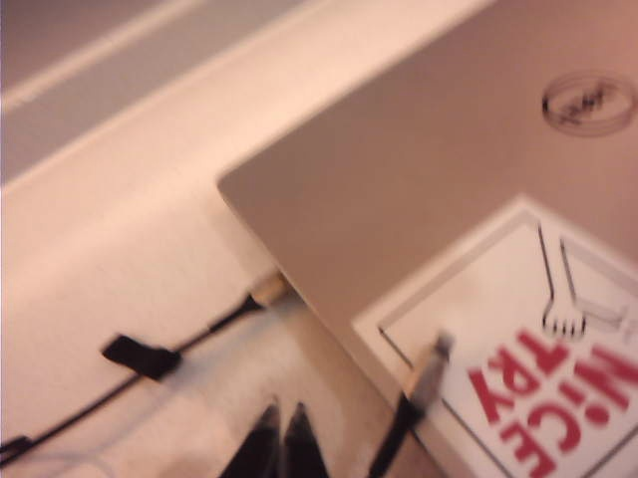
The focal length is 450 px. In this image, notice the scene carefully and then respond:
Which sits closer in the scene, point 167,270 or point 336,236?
point 336,236

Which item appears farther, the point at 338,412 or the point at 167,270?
the point at 167,270

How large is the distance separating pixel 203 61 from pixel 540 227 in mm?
313

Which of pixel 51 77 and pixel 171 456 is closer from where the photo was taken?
pixel 171 456

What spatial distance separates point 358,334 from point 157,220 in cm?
16.6

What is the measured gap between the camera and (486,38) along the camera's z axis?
269 millimetres

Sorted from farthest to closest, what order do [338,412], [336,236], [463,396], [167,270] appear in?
[167,270] > [336,236] > [338,412] > [463,396]

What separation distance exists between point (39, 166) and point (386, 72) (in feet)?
0.914

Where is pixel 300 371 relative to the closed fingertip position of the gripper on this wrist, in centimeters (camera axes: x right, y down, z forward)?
(-0.2, 1.9, 9.9)

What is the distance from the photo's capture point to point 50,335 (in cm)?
24.6

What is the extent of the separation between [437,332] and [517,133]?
11.0cm

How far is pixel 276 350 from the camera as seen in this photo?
20.3cm

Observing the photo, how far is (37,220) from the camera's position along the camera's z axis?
31.5 cm

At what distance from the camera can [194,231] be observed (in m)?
0.265

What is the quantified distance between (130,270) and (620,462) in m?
0.241

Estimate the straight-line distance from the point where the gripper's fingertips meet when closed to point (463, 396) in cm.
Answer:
7.7

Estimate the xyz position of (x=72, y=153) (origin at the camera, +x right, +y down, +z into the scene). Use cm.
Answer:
(-20.0, -6.8, 35.8)

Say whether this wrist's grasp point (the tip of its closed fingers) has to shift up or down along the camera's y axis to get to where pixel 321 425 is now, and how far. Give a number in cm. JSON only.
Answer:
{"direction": "down", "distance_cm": 3.5}

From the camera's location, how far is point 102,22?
0.338 metres

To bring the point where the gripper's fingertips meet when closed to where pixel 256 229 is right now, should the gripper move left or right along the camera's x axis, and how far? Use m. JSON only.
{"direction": "left", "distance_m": 0.026}

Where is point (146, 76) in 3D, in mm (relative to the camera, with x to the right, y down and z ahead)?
(-145, -132, 365)

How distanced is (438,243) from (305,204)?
70mm

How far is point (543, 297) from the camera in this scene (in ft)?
0.533

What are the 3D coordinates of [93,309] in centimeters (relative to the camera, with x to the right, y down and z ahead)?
(-12.9, 3.8, 25.0)

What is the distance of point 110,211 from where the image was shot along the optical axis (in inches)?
11.79

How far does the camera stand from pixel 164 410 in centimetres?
20.0

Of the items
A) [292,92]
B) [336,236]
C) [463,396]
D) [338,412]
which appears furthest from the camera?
[292,92]
